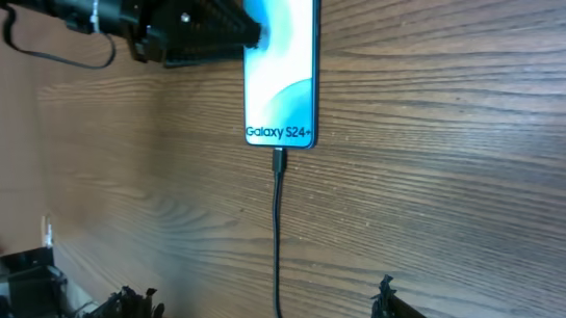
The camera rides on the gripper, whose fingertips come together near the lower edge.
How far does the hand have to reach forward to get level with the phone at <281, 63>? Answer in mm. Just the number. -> 237
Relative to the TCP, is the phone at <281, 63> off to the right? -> yep
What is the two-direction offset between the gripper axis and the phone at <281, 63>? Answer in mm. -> 14 right and 46 up
